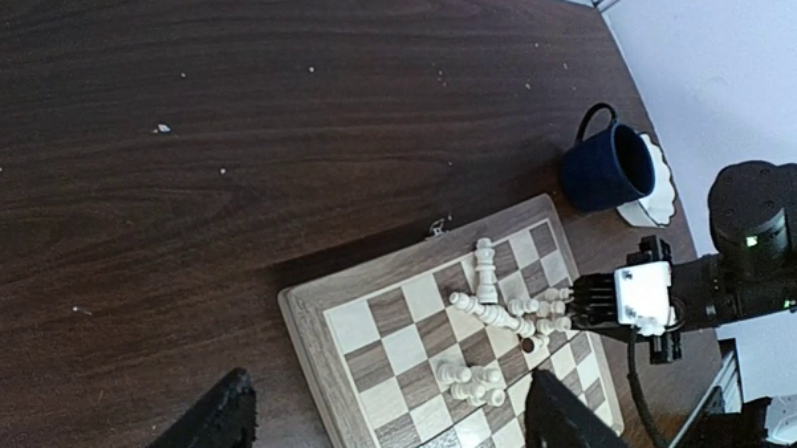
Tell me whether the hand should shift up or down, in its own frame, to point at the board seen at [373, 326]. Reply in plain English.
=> Move the gripper down.
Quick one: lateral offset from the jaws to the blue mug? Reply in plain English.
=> Just about 22.7 centimeters right.
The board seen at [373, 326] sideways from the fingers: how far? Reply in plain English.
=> My estimate is 1.2 centimeters left.
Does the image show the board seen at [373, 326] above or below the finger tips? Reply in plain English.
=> The board seen at [373, 326] appears above the finger tips in the image.
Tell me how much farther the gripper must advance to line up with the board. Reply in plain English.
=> 16.4 centimeters in the pointing direction.
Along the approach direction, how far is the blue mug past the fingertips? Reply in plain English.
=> Still 33.2 centimeters.
